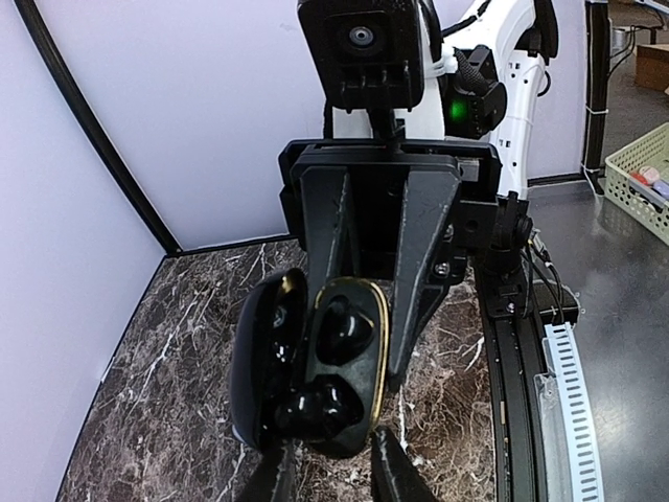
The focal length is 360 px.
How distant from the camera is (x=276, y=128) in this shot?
649 millimetres

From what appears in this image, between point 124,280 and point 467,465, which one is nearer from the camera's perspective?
point 467,465

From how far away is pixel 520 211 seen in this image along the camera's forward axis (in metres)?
0.410

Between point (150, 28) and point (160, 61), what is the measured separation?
2.77 inches

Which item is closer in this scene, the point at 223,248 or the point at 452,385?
the point at 452,385

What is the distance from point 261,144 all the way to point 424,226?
61.8 centimetres

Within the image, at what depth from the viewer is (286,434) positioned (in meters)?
0.085

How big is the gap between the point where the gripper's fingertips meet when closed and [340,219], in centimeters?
7.5

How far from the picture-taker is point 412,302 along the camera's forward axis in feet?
0.356

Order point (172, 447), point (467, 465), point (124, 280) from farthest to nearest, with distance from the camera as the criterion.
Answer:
point (124, 280)
point (172, 447)
point (467, 465)

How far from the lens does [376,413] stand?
0.091m

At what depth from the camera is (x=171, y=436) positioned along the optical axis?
480 mm

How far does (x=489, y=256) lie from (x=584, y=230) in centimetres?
22.1

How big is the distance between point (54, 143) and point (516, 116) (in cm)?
84.1

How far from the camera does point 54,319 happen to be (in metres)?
0.556

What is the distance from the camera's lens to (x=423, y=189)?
12.5cm

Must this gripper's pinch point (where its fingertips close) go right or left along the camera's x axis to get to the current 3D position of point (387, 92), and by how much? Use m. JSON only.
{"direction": "right", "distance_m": 0.018}

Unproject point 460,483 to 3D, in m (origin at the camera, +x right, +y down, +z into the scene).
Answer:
(0.152, 0.261, 0.327)

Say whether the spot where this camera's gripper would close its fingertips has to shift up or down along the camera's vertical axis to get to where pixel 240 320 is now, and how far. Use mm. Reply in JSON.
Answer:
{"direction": "up", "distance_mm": 35}

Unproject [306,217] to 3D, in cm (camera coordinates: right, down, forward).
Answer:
(-0.7, -1.3, 13.3)

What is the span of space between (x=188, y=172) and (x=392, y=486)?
79.8 cm

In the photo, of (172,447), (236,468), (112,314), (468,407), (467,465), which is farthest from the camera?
(112,314)

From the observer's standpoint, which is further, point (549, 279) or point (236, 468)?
point (549, 279)

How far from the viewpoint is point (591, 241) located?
490 millimetres

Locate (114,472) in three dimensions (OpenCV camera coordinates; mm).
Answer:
(-354, 367, 448)

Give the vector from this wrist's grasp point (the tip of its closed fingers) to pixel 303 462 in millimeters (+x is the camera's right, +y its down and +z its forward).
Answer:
(-31, 214, 311)

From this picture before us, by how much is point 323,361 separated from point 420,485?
0.144 feet
